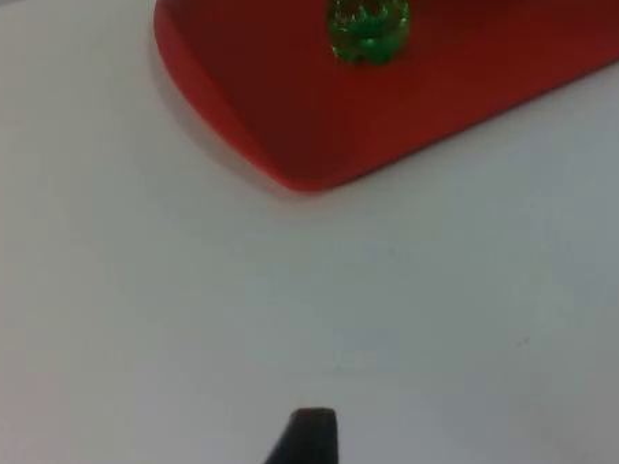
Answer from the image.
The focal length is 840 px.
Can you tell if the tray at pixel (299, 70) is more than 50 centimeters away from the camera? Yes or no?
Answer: yes
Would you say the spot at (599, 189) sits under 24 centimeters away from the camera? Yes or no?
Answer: no
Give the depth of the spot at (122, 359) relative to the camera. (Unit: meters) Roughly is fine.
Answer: I'd estimate 0.48 meters.
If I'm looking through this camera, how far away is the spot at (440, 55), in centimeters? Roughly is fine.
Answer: Its depth is about 62 centimeters.
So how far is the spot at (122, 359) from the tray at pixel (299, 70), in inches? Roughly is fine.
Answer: Straight line: 10 inches.
